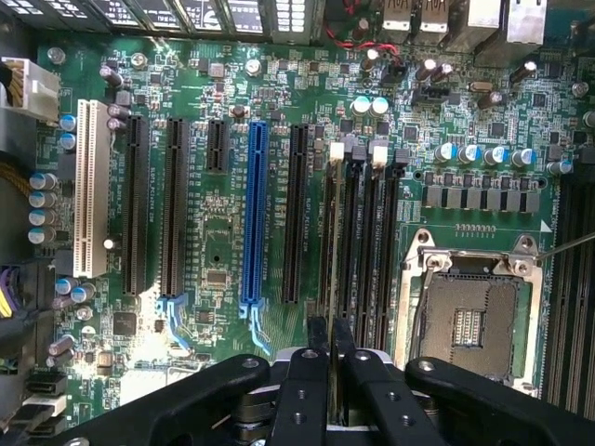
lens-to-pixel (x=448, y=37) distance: 0.18 metres.
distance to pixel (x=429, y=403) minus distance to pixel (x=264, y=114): -0.09 metres.
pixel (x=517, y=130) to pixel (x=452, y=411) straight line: 0.16 metres.
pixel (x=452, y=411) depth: 0.10 metres.
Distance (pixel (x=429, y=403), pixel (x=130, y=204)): 0.15 metres.
